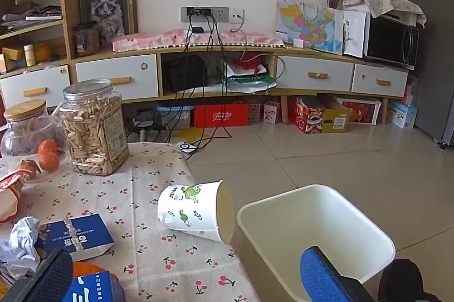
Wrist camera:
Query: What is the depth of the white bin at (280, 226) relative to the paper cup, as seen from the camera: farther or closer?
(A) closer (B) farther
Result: B
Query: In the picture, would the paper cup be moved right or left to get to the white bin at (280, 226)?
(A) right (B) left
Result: A
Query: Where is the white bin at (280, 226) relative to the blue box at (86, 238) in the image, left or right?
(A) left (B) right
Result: B
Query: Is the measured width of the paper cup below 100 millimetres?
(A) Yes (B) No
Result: A
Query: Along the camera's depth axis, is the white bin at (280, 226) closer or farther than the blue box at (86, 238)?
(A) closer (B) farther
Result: B
